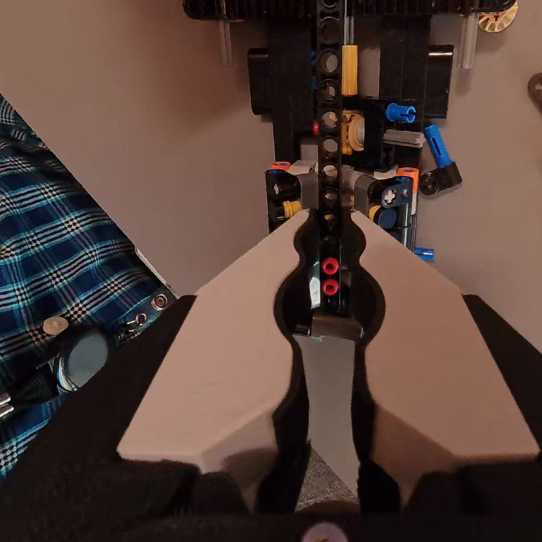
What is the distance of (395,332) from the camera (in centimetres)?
8.3

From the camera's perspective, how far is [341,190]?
13.9 centimetres

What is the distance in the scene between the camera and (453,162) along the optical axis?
0.492ft

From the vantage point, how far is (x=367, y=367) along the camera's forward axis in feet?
0.251

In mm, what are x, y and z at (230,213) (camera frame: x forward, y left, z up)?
(196, 16, 26)

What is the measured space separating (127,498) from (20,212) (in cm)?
20.5

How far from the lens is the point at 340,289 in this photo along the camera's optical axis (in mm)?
163

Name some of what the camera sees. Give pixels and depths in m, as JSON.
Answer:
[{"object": "long black beam", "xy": [329, 97], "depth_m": 0.129}]

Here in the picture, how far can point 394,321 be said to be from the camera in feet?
0.280

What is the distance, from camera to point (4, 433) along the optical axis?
0.657 ft

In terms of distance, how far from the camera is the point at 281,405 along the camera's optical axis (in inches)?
2.82

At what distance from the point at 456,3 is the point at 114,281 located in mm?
204

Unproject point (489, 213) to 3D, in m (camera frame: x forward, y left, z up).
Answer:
(0.157, -0.087, 0.023)
